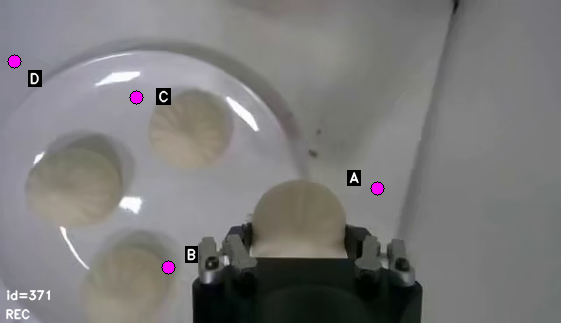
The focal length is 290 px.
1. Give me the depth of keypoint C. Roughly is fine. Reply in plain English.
The z-distance from the camera to keypoint C is 32 cm.
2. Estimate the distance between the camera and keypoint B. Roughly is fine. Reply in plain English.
Along the camera's viewing axis, keypoint B is 35 cm out.
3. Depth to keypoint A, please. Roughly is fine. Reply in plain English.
The estimated depth of keypoint A from the camera is 42 cm.
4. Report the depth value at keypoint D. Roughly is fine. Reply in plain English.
By my estimate, keypoint D is 30 cm from the camera.
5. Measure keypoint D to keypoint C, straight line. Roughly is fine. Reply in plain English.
Straight-line distance, keypoint D to keypoint C: 12 cm.
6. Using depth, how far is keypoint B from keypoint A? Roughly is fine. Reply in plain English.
Measured in 3D, the distance from keypoint B to keypoint A is 30 cm.
